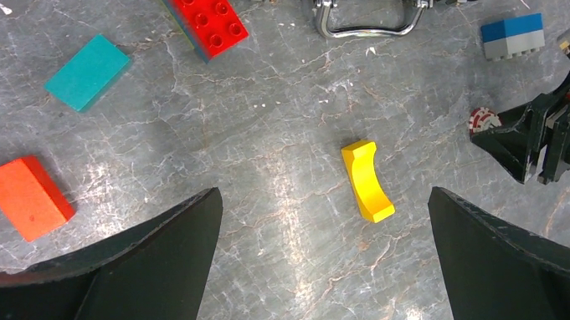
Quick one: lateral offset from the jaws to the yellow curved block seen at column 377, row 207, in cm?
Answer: 4.8cm right
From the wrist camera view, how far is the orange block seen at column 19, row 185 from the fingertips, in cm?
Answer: approximately 21.3cm
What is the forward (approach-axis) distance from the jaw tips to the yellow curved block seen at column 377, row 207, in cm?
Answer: approximately 10.0cm
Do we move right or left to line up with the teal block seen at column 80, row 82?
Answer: left
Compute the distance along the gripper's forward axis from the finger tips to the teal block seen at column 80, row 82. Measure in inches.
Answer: approximately 4.3in
